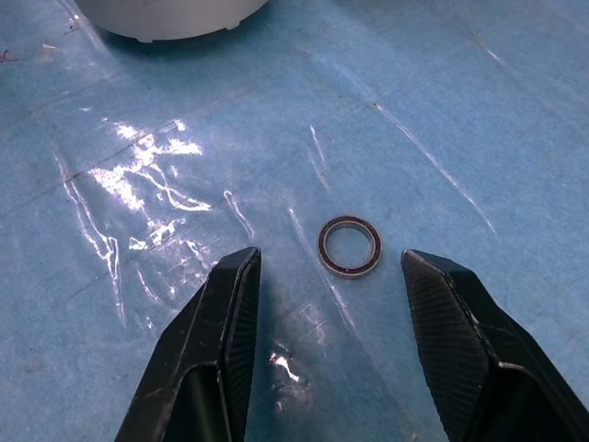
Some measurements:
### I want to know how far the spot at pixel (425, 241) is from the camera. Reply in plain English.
Judging by eye, the spot at pixel (425, 241) is 11.8 cm from the camera.

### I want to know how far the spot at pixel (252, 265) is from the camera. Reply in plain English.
Judging by eye, the spot at pixel (252, 265) is 9.6 cm from the camera.

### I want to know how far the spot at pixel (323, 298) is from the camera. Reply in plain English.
Judging by eye, the spot at pixel (323, 298) is 10.9 cm from the camera.

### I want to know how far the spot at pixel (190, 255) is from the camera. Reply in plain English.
Judging by eye, the spot at pixel (190, 255) is 11.6 cm from the camera.

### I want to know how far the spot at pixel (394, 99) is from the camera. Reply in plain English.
Judging by eye, the spot at pixel (394, 99) is 14.5 cm from the camera.

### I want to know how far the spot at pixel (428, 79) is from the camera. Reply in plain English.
Judging by eye, the spot at pixel (428, 79) is 14.9 cm from the camera.

